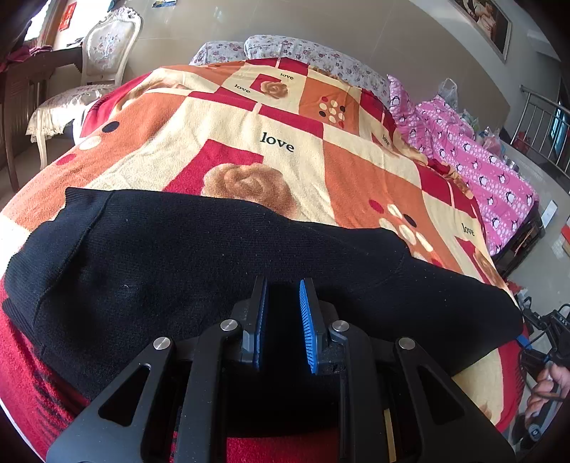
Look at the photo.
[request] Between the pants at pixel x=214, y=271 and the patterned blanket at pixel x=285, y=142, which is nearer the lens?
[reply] pants
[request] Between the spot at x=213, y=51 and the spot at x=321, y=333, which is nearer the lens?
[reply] spot at x=321, y=333
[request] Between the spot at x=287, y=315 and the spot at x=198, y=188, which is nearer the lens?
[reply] spot at x=287, y=315
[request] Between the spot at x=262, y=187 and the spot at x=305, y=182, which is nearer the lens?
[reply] spot at x=262, y=187
